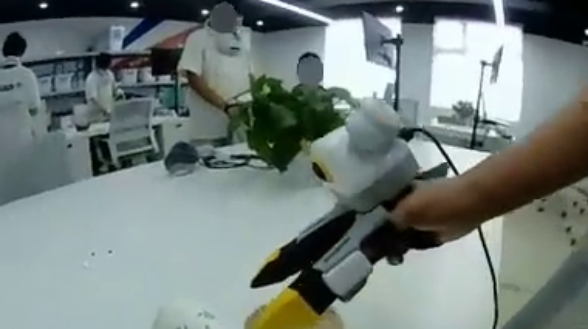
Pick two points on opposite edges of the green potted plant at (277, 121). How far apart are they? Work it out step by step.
Physical size ≈ 24.4 cm
Opposite edges: (251, 148), (312, 87)
Apparent size = √((312 - 251)² + (148 - 87)²) = 86 px
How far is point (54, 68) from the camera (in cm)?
334.9
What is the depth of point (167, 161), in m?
0.98
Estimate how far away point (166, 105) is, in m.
4.09
